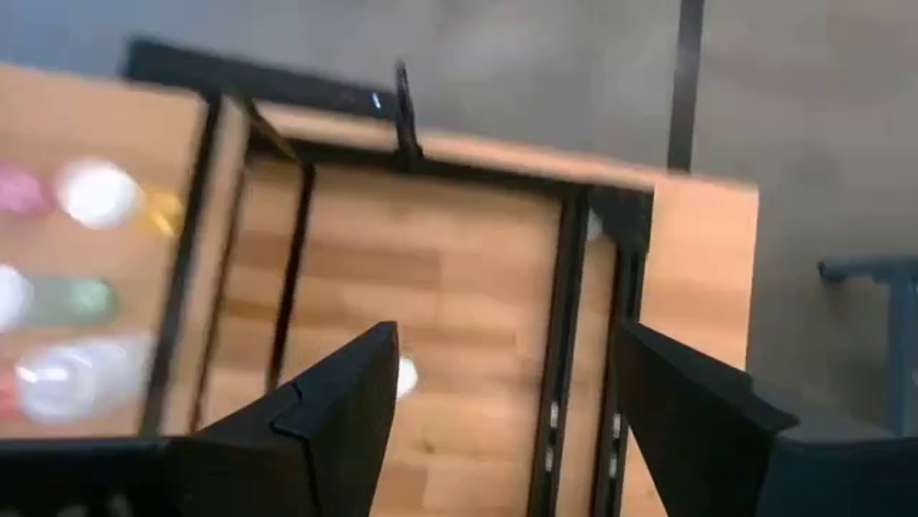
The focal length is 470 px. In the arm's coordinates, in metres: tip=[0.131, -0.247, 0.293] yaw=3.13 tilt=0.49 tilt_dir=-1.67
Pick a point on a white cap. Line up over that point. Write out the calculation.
White cap: at (96, 188)
Where the gripper would land: (465, 324)
Error right in the picture ≈ -0.191 m
Error up in the picture ≈ 0.069 m
Picture right, in the arm's axes = (cos(yaw), sin(yaw)) = (cos(3.13), sin(3.13)) = (-1.000, 0.012)
Picture up, in the arm's axes = (-sin(yaw), cos(yaw)) = (-0.012, -1.000)
Move = error right × picture right + error up × picture up = -0.191 × (-1.000, 0.012) + 0.069 × (-0.012, -1.000) = (0.190, -0.071) m
Goal = tip + move = (0.131, -0.247) + (0.190, -0.071) = (0.321, -0.318) m
Length of the move = √(0.190² + (-0.071)²) = 0.203 m
Already lined up (within 0.02 m)? 0.203 ≥ 0.02, so no
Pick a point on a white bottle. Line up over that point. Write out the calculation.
White bottle: at (81, 375)
Where the gripper would land: (465, 324)
Error right in the picture ≈ -0.183 m
Error up in the picture ≈ -0.021 m
Picture right, in the arm's axes = (cos(yaw), sin(yaw)) = (cos(3.13), sin(3.13)) = (-1.000, 0.012)
Picture up, in the arm's axes = (-sin(yaw), cos(yaw)) = (-0.012, -1.000)
Move = error right × picture right + error up × picture up = -0.183 × (-1.000, 0.012) + (-0.021) × (-0.012, -1.000) = (0.183, 0.019) m
Goal = tip + move = (0.131, -0.247) + (0.183, 0.019) = (0.314, -0.228) m
Length of the move = √(0.183² + 0.019²) = 0.184 m
Already lined up (within 0.02 m)? 0.184 ≥ 0.02, so no
